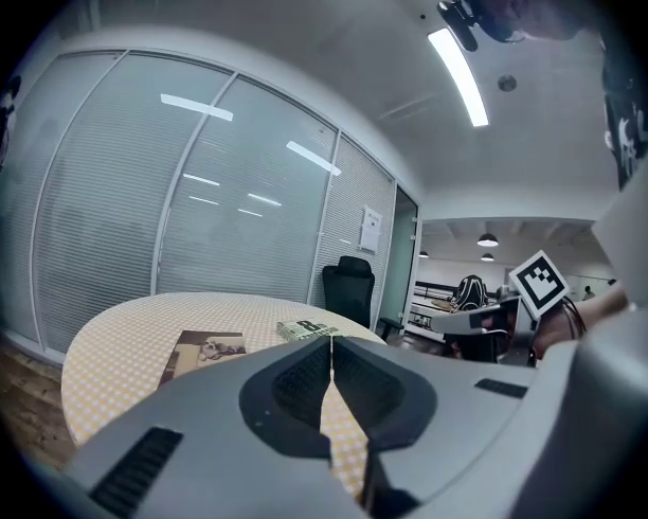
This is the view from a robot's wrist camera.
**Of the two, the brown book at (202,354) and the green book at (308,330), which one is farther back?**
the green book

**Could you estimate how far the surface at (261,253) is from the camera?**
105.3 cm

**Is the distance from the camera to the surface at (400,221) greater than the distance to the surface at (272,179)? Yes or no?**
yes

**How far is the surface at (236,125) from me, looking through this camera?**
84.1 cm

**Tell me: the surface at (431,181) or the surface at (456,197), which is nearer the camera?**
the surface at (456,197)

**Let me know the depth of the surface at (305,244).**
125.9 cm

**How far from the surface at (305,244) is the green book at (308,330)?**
84.5 cm

